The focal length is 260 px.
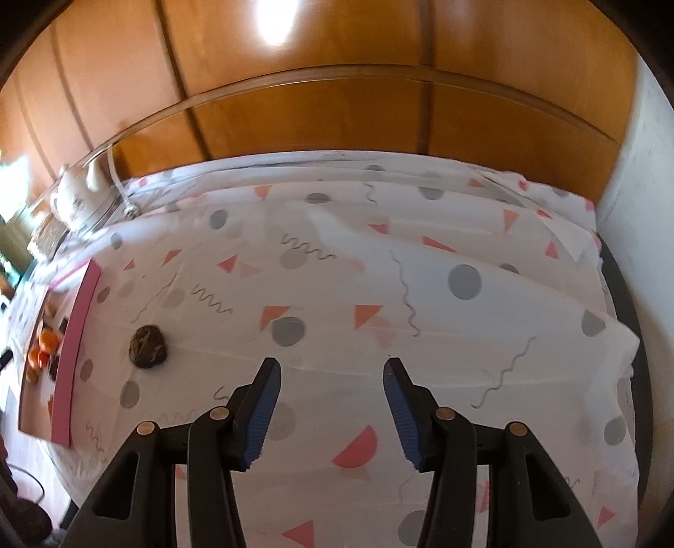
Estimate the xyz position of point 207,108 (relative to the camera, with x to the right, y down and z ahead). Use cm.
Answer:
(-21.2, -31.8, 32.1)

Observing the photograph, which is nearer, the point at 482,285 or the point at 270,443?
the point at 270,443

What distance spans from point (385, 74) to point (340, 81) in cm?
6.4

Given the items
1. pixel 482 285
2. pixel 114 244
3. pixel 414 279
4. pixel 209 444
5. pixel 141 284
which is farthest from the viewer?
pixel 114 244

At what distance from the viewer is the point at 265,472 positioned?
15.7 centimetres

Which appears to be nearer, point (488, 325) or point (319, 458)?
point (319, 458)

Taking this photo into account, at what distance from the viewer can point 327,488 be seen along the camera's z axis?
147 mm

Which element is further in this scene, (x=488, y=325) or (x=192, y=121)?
(x=192, y=121)

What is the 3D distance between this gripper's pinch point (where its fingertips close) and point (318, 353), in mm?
83

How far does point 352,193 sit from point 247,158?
8.68 inches

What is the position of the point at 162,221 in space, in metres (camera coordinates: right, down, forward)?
(-0.263, -0.113, 0.330)

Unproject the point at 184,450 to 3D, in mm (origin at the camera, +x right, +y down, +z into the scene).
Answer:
(-47, 50, 62)

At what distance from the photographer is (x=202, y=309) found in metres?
0.250

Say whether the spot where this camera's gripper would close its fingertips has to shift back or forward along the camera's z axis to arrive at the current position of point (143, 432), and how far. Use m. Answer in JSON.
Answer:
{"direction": "back", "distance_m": 0.070}

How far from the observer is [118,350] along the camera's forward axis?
0.732 ft

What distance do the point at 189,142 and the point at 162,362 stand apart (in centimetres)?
40.7

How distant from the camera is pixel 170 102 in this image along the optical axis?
0.299 m

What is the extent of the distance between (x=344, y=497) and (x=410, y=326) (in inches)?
5.87

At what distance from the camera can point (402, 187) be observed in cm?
27.0

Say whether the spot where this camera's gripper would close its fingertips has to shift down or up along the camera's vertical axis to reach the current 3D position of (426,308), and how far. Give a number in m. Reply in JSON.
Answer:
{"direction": "up", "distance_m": 0.024}

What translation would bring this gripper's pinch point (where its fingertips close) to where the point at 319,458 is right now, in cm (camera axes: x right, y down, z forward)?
(-1.0, 8.3, 3.2)

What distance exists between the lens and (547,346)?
0.165m

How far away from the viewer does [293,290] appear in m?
0.251

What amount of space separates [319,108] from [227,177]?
0.182 meters

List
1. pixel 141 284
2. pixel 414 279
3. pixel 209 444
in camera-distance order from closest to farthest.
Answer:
1. pixel 209 444
2. pixel 414 279
3. pixel 141 284

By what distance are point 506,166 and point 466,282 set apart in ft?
0.889

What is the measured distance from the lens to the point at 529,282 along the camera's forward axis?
17.3cm
